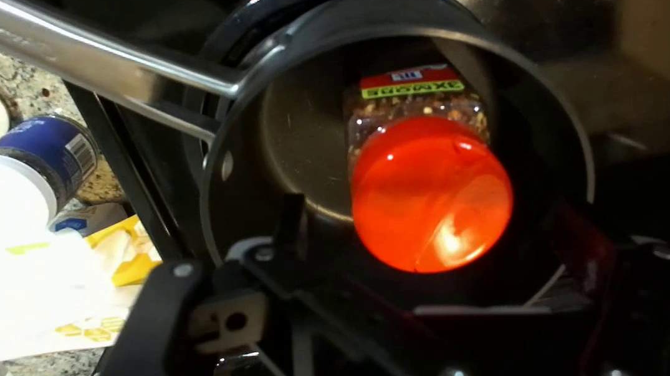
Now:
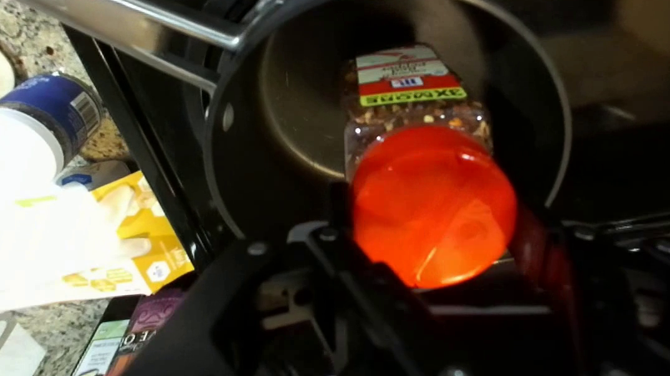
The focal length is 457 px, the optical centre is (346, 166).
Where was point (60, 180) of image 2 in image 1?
[53, 226]
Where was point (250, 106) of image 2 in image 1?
[250, 150]
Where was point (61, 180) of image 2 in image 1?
[54, 225]
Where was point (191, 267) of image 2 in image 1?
hidden
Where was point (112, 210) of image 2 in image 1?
[107, 256]
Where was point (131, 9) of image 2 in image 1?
[123, 58]
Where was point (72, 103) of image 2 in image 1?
[67, 146]
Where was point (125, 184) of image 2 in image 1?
[121, 229]
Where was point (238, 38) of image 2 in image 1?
[237, 86]
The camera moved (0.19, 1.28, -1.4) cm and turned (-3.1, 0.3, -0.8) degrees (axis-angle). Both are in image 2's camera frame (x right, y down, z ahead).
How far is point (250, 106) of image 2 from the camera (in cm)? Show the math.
Same point in image 1: (250, 150)
Lens distortion: small
Without the rotation = (250, 150) rotated by (3.1, -0.3, 0.8) degrees = (248, 124)
Parallax in y = 124 - 106 = 18 px
Pixels from centre = 124 - 166 = -42 px
Depth = (focal length × move down - pixels from centre × move ahead) / parallax = (457 × 1.28 - (-42) × (-1.4)) / 18 = (584.96 - 58.8) / 18 = 526.16 / 18 = 29.2 cm
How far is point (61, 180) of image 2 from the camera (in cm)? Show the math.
Same point in image 1: (54, 225)
Lens distortion: small
Without the rotation = (54, 225) rotated by (3.1, -0.3, 0.8) degrees = (52, 196)
Parallax in y = 196 - 180 = 16 px
Pixels from centre = 196 - 166 = 30 px
Depth = (focal length × move down - pixels from centre × move ahead) / parallax = (457 × 1.28 - 30 × (-1.4)) / 16 = (584.96 - (-42)) / 16 = 626.96 / 16 = 39.2 cm
